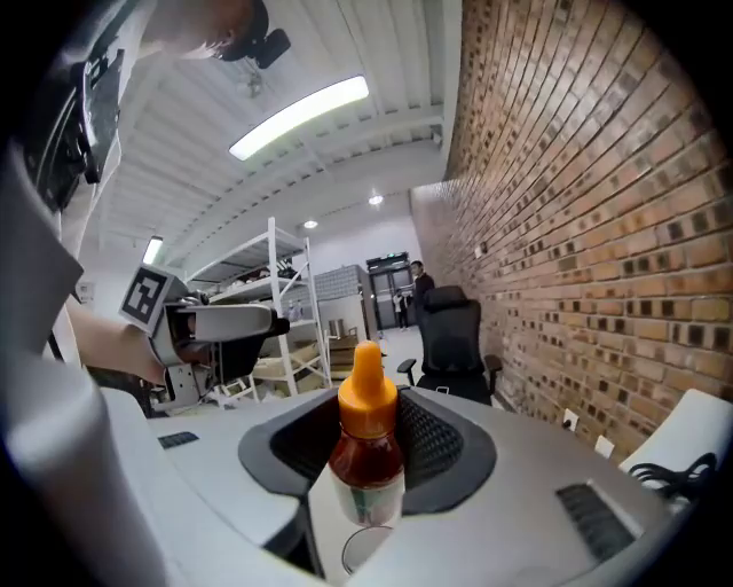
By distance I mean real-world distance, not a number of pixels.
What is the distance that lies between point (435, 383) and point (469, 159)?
1.773 m

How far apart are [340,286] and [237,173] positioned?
218.3 centimetres

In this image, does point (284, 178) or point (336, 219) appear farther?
point (336, 219)

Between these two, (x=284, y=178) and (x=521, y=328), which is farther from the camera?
(x=284, y=178)

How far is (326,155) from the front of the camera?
155.9 centimetres

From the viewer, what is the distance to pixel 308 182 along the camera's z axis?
6.564 ft

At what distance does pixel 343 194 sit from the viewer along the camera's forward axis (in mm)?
2010

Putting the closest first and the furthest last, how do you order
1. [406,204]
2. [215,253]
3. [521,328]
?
1. [521,328]
2. [215,253]
3. [406,204]

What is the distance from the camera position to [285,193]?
6.883ft

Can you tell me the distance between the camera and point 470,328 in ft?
3.837

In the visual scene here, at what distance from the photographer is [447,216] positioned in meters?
2.148

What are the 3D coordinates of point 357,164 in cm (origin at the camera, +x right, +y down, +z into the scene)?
(-12.1, -162.7, 182.5)

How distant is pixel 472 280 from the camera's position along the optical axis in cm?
175.8

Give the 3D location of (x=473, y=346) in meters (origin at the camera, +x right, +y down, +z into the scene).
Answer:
(0.782, 0.373, 1.133)

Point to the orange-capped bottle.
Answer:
[367,396]

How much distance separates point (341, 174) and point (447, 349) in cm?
223.8

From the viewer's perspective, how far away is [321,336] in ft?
6.085

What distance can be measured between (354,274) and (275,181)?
1794 mm
